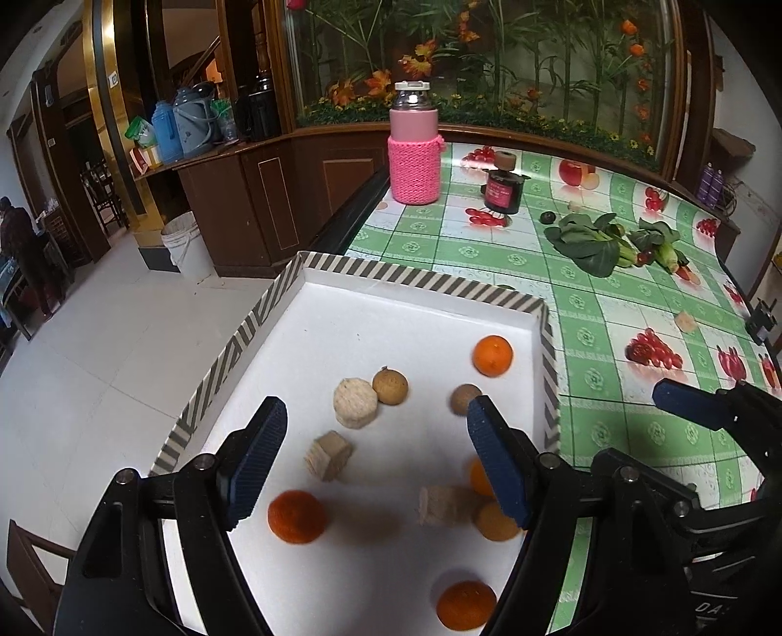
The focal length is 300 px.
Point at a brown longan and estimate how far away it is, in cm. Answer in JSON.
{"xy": [390, 385], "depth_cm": 19.2}
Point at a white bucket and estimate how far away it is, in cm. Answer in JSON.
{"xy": [184, 245], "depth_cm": 144.5}
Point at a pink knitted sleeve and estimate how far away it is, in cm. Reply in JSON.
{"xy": [414, 162], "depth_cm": 37.3}
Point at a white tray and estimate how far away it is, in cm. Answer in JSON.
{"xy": [416, 279], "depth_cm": 25.0}
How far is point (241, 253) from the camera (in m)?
1.463
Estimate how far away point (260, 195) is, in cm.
124.1
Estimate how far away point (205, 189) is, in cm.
119.7
